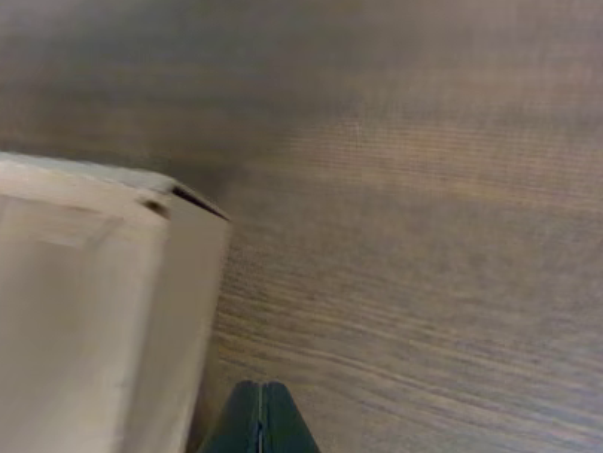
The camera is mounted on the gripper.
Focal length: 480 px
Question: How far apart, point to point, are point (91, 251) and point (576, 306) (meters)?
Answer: 0.196

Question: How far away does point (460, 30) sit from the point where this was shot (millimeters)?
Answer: 244

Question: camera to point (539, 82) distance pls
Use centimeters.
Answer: 22.9

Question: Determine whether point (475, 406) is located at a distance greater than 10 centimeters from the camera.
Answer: yes

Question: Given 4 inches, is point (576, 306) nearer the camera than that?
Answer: no

